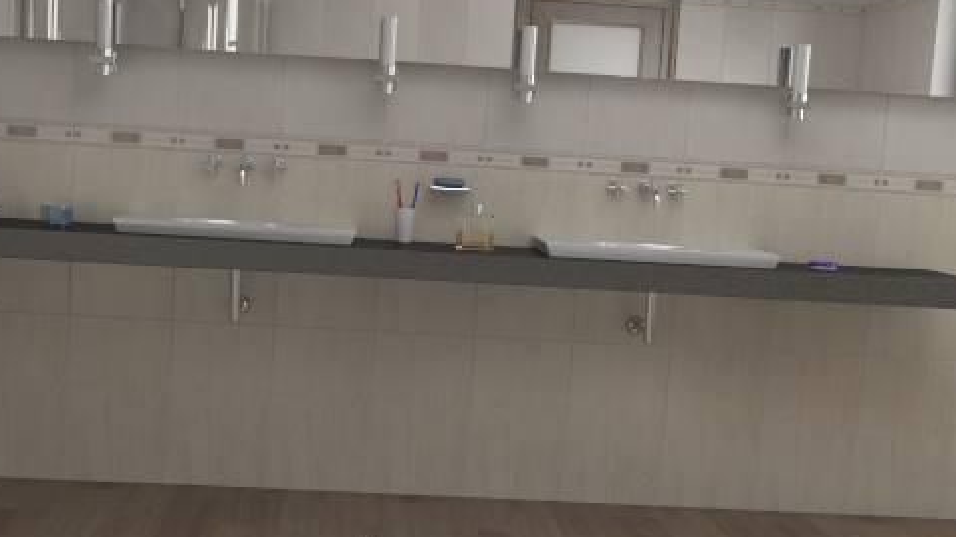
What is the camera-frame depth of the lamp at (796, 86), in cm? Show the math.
Edges: (798, 43), (795, 119)
Real size across the view ≈ 22.2 cm
Apparent size = √((798 - 795)² + (119 - 43)²) = 76 px
Focal length ≈ 1760 px
Depth = focal length · real size / apparent size = 1760 · 22.2 / 76 = 514.1 cm
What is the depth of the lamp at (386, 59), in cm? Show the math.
Edges: (387, 15), (386, 94)
Real size across the view ≈ 22.8 cm
Apparent size = √((387 - 386)² + (94 - 15)²) = 79 px
Depth = focal length · real size / apparent size = 1760 · 22.8 / 79 = 507.9 cm
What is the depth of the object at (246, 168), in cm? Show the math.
Edges: (202, 166), (285, 169)
Real size across the view ≈ 24.3 cm
Apparent size = √((285 - 202)² + (169 - 166)²) = 83 px
Depth = focal length · real size / apparent size = 1760 · 24.3 / 83 = 515.3 cm
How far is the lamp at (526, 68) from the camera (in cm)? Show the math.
Edges: (527, 24), (524, 103)
Real size across the view ≈ 22.7 cm
Apparent size = √((527 - 524)² + (103 - 24)²) = 79 px
Depth = focal length · real size / apparent size = 1760 · 22.7 / 79 = 505.7 cm
